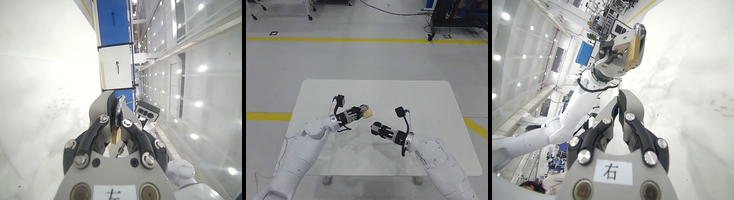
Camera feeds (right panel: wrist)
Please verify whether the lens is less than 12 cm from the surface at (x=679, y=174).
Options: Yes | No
No
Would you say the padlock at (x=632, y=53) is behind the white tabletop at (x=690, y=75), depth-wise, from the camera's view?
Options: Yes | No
No
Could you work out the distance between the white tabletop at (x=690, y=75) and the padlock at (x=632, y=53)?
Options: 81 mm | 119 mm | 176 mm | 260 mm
176 mm
